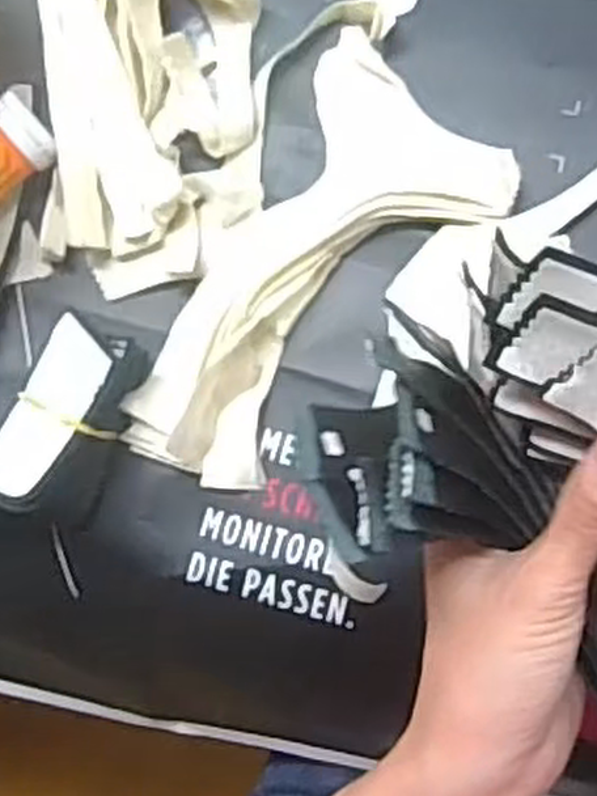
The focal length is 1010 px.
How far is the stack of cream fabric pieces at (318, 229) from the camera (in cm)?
41.1
